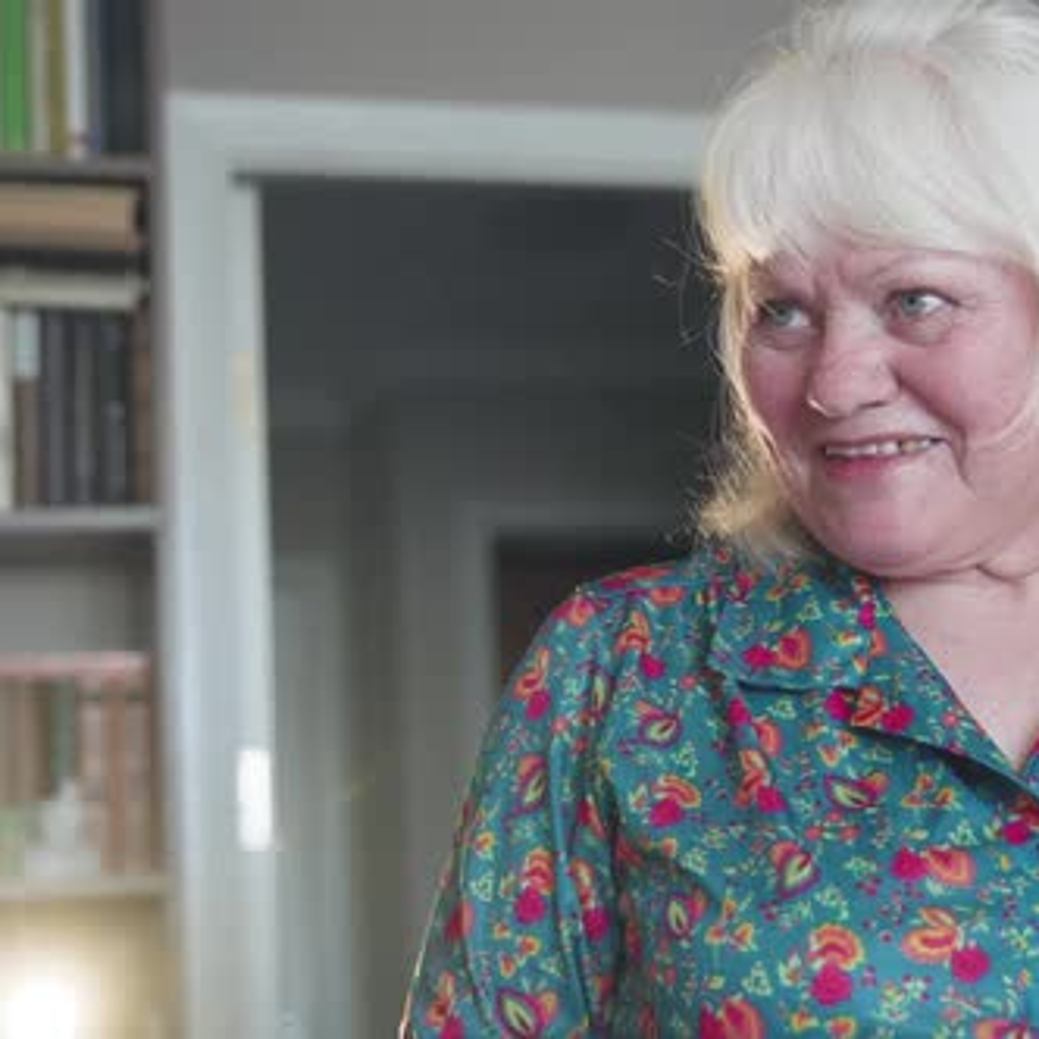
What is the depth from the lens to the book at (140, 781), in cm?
269.7
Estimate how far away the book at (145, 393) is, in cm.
266.0
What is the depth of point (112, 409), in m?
2.666
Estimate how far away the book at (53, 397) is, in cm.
264.1
